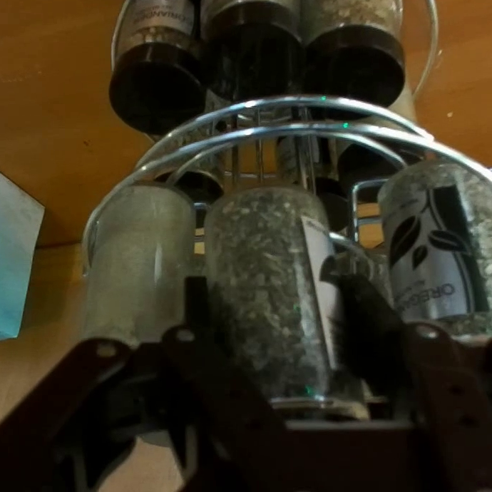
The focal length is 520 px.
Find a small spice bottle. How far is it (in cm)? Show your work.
Pixel: (142, 252)
Opposite edges: (91, 256), (190, 271)
Size in pixels = sqrt((190 - 91)^2 + (271 - 256)^2) = 100 px
True size ≈ 4.2 cm
Distance from the camera = focal length * true size / size in pixels = 520 * 4.2 / 100 = 21.8 cm
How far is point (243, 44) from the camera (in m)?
0.21
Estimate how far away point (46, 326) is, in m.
0.52
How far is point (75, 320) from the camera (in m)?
0.51
